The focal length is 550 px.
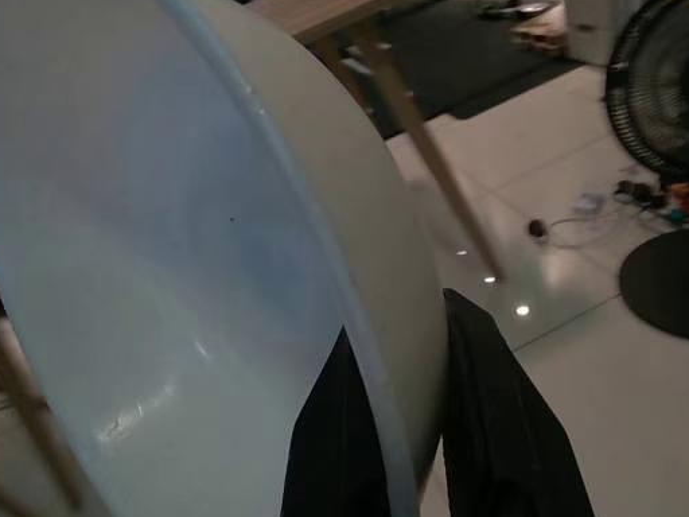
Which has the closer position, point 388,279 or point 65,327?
point 388,279

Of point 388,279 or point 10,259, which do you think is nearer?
point 388,279

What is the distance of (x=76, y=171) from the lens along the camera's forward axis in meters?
0.15

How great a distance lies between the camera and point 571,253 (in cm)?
119.7

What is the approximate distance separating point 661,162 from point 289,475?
94.4 cm

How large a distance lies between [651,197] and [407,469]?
1.37 m

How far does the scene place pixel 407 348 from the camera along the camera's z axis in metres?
0.07

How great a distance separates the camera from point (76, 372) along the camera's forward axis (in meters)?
0.17

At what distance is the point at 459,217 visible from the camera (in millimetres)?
1140

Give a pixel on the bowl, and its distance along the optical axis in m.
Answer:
(160, 257), 0.162 m

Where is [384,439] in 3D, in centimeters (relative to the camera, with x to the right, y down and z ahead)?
(0.5, 2.1, 6.4)

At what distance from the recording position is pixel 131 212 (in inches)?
6.15

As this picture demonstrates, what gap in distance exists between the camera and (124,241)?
0.16 metres

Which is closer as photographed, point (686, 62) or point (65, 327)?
point (65, 327)

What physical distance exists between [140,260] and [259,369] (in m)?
0.05

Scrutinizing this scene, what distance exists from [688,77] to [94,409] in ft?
2.98

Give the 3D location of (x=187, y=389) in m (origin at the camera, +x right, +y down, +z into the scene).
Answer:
(-0.047, 0.039, 0.165)

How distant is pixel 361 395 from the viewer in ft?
0.23
